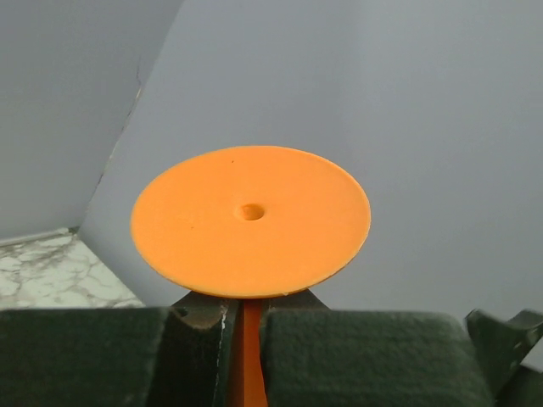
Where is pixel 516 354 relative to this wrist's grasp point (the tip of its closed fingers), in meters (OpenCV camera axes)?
(0.188, 0.091, 0.097)

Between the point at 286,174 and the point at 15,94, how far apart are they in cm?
59.5

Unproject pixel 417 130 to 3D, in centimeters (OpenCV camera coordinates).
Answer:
(22.4, -12.1, 51.7)

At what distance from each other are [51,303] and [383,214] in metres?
0.62

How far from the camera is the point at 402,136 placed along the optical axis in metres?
0.53

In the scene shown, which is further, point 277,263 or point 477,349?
point 477,349

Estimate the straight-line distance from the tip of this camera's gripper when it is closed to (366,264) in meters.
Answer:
0.47

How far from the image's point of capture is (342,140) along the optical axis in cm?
56.5

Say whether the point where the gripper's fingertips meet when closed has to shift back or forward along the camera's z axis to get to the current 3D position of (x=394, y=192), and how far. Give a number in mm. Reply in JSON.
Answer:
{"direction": "forward", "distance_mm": 394}

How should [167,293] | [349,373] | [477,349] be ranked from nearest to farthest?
1. [349,373]
2. [477,349]
3. [167,293]

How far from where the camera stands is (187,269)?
0.09 m

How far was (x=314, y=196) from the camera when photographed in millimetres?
107

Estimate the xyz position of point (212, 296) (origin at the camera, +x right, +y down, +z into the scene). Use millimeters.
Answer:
(-16, 23, 85)

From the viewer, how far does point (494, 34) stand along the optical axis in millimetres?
462

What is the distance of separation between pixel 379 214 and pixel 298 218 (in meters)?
0.49

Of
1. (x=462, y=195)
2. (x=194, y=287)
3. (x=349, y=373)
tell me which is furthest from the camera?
(x=462, y=195)

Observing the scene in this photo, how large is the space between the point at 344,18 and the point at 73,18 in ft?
1.40

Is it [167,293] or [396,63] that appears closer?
[396,63]

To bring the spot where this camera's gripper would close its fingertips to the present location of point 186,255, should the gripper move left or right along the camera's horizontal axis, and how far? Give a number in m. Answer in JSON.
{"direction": "left", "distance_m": 0.017}

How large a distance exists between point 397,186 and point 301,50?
28.5 centimetres

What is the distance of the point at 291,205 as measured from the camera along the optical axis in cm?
10.4

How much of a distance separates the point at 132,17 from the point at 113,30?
0.146ft

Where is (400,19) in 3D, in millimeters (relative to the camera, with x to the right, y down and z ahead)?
(193, -288, 505)

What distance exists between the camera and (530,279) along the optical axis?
1.599ft

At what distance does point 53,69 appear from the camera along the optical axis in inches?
21.17

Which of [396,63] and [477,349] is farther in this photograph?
[396,63]

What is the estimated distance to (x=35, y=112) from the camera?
0.56 meters
